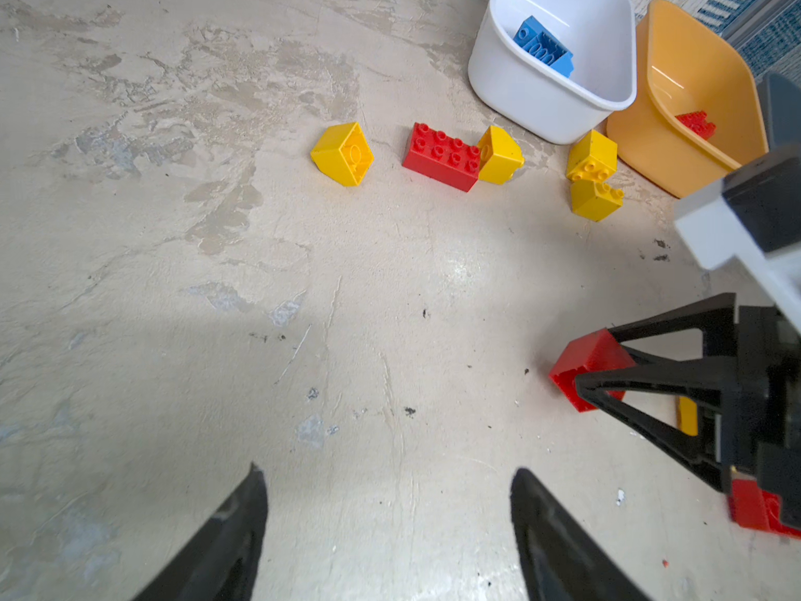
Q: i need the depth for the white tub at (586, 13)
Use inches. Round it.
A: Somewhere near 18 inches.
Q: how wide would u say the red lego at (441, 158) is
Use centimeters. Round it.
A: 4 centimeters
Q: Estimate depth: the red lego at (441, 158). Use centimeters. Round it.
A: Roughly 29 centimeters.
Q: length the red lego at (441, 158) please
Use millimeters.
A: Roughly 62 millimeters.
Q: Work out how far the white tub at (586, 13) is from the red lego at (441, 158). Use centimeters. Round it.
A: About 35 centimeters.
